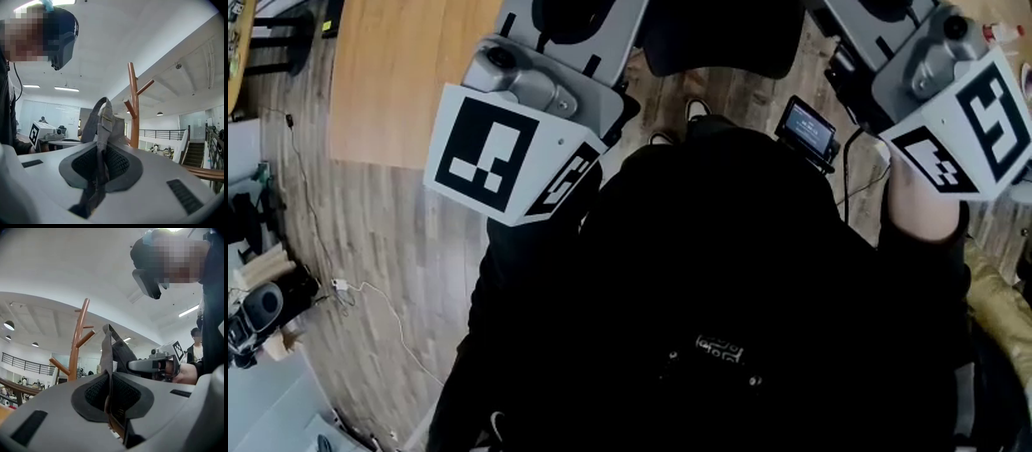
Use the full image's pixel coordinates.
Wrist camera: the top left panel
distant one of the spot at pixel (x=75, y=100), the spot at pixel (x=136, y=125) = spot at pixel (x=75, y=100)
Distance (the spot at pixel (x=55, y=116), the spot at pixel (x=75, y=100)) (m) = 1.53
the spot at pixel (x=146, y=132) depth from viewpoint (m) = 6.79
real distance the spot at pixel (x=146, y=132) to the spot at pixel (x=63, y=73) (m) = 8.49
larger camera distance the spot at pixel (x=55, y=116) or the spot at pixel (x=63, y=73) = spot at pixel (x=55, y=116)
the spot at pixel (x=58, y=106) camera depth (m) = 3.09
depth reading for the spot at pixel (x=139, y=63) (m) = 0.95
